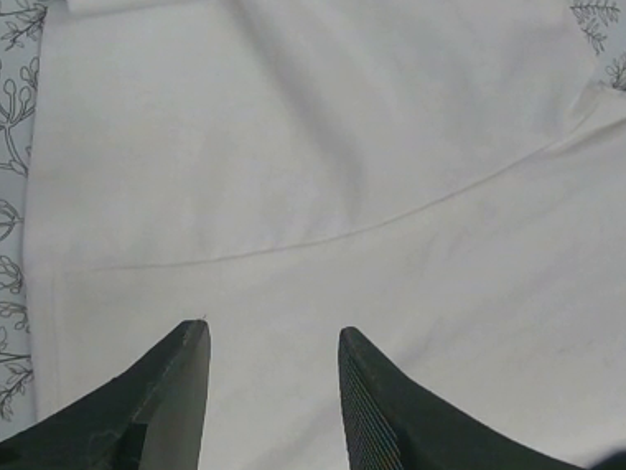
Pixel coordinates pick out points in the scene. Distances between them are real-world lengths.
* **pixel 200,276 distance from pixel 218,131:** 6 cm
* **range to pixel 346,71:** 25 cm
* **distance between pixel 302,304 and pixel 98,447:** 19 cm
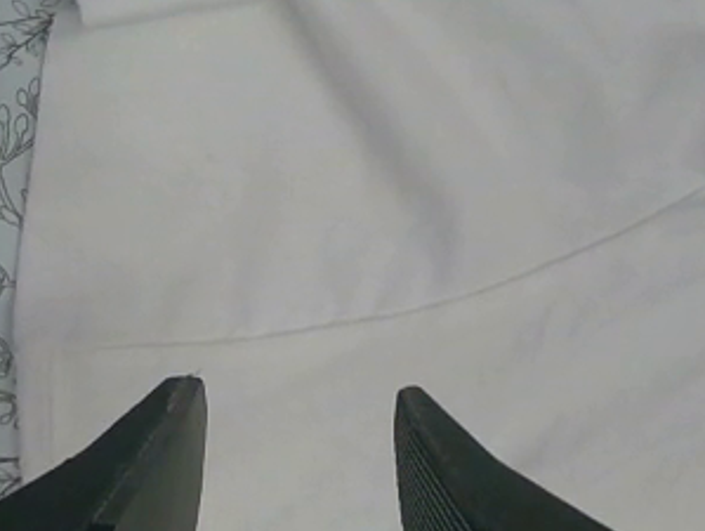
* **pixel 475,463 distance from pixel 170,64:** 17 cm
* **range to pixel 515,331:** 30 cm
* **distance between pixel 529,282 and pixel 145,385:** 12 cm
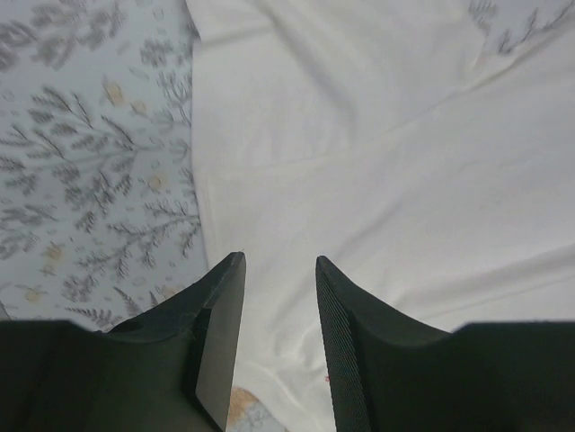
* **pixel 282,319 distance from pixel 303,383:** 7 cm
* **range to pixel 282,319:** 31 cm
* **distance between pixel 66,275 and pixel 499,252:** 37 cm
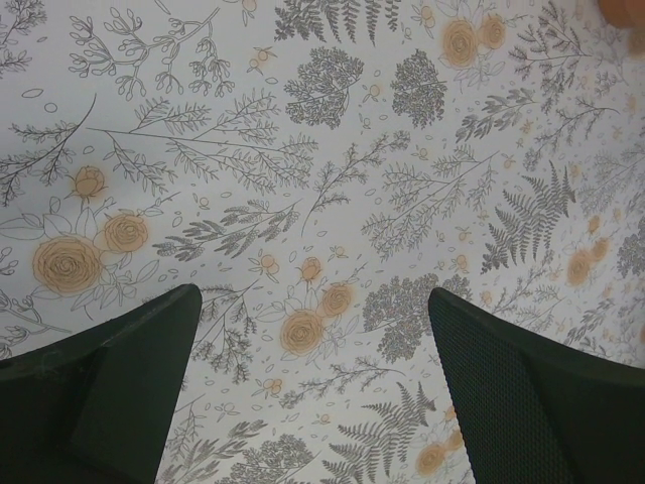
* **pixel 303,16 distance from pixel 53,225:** 22 cm
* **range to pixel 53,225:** 25 cm
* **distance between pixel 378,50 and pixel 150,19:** 17 cm
